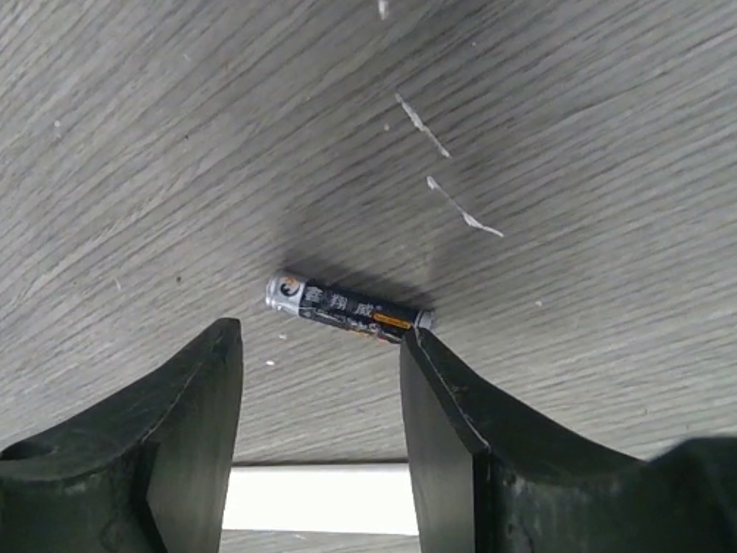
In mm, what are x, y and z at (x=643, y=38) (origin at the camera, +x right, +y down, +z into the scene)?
(49, -42, 115)

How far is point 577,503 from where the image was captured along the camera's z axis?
0.048m

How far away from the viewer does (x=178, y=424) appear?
8.8 centimetres

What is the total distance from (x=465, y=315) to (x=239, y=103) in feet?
0.241

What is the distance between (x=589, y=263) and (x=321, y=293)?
0.064 m

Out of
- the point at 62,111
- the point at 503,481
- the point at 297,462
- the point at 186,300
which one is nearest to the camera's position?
the point at 503,481

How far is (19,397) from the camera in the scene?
0.770 feet

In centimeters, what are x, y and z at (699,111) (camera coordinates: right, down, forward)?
(6.0, -3.0, 11.8)

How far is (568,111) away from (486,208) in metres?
0.027

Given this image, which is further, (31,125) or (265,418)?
(265,418)

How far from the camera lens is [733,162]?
0.398 feet

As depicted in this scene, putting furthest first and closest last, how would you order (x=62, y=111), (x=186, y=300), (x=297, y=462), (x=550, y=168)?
(x=297, y=462) → (x=186, y=300) → (x=62, y=111) → (x=550, y=168)

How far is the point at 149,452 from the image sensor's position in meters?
0.075

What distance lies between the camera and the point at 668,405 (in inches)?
6.02

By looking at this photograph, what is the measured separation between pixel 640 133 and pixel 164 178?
0.111 metres

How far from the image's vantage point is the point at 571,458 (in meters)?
0.074

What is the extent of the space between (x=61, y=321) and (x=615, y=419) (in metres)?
0.169

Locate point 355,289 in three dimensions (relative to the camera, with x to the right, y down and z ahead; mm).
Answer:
(-4, 3, 162)

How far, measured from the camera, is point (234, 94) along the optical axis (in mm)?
143

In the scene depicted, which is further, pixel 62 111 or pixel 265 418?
pixel 265 418

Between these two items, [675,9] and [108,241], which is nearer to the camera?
[675,9]

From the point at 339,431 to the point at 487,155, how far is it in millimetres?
98

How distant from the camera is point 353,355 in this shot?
0.174 meters
